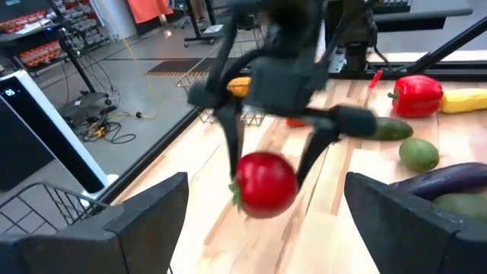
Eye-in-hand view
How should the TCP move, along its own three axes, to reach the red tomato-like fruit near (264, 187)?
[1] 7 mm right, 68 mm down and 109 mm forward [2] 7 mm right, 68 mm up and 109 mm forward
1
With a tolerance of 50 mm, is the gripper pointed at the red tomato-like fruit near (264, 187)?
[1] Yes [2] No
2
